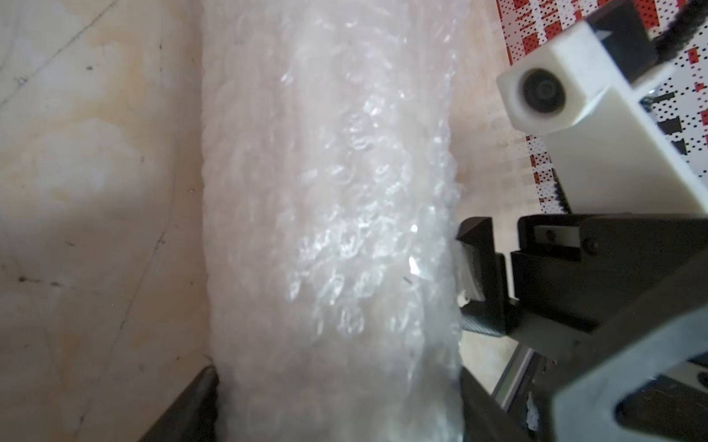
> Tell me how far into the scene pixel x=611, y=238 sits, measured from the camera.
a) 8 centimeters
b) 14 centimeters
b
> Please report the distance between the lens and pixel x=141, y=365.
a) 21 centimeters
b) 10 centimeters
b
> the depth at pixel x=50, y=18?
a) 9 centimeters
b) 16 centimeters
a
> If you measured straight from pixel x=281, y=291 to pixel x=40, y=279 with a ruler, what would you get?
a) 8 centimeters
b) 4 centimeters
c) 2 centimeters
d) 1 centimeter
a
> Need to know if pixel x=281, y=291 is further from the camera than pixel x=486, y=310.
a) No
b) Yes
a
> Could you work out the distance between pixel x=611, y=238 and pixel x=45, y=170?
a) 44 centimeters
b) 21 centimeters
b
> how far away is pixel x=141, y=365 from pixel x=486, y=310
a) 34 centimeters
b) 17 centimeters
b
